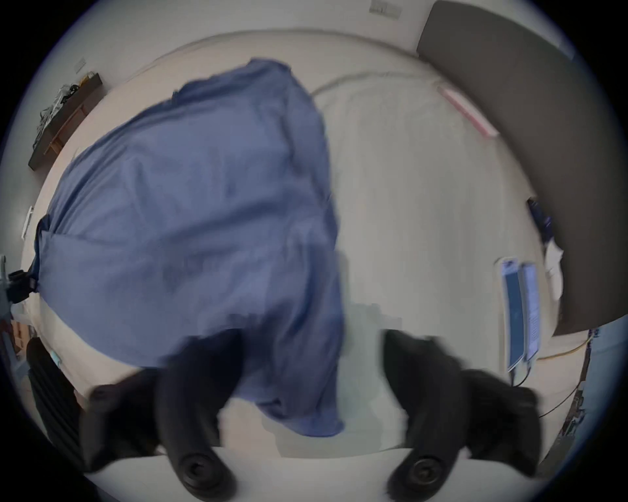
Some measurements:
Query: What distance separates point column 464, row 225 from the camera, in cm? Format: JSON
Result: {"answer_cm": 18.0}
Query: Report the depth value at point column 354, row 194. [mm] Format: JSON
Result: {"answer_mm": 168}
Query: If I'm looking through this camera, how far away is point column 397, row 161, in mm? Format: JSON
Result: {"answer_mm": 191}
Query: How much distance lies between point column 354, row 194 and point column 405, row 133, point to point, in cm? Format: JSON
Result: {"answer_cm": 15.6}
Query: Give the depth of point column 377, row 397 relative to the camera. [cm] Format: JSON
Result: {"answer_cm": 12.4}
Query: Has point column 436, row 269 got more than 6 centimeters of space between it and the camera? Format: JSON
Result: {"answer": true}
